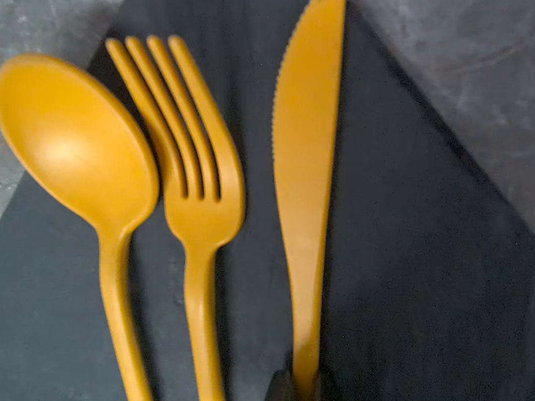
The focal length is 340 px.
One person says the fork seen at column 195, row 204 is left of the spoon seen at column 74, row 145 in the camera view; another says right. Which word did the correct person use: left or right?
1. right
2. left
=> 1.
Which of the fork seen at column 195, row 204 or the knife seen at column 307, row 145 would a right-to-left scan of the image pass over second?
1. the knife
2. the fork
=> 2.
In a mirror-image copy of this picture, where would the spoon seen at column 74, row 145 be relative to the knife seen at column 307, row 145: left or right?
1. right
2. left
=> 1.
